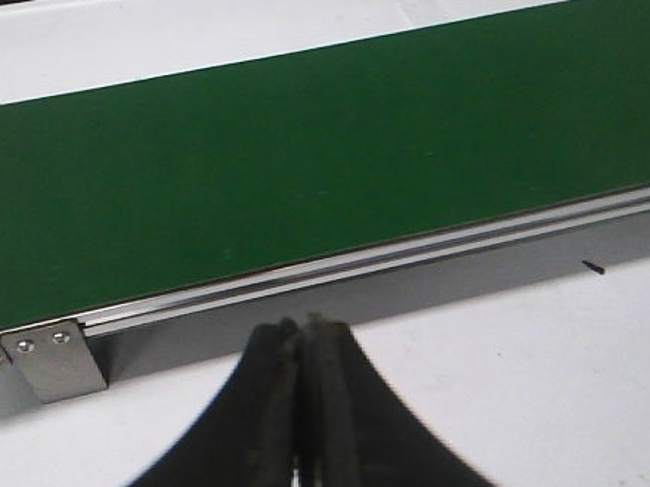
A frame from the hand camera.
depth check: the spot at x=293, y=396 vs the spot at x=172, y=412, which is farther
Reply in plain English.
=> The farther one is the spot at x=172, y=412.
Less than 800 millimeters between the lens and the spot at x=344, y=257?
=> Yes.
Depth estimate for the spot at x=492, y=279, please. I need it in mm. Reply in plain English.
=> About 418 millimeters from the camera.
I need to know: is the spot at x=418, y=168 over 800 millimeters from the camera?
=> No.
Need depth of the spot at x=452, y=292 from the camera. I need it in mm. Reply in plain English.
=> The spot at x=452, y=292 sits about 413 millimeters away.
What's the distance to the spot at x=347, y=397 from the camera position, in mm? Reply in plain English.
=> 93 millimeters.
I'd like to know the distance between the spot at x=418, y=168 and the spot at x=452, y=292. I need it in mm. Reply in plain English.
=> They're about 80 millimeters apart.
